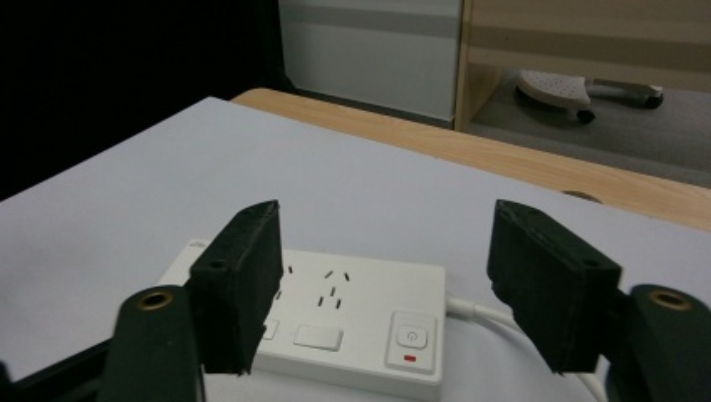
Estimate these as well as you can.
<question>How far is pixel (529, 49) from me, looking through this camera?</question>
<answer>About 126.8 centimetres.</answer>
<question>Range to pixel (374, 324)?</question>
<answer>About 23.3 centimetres.</answer>
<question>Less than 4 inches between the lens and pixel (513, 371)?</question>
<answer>Nope.</answer>
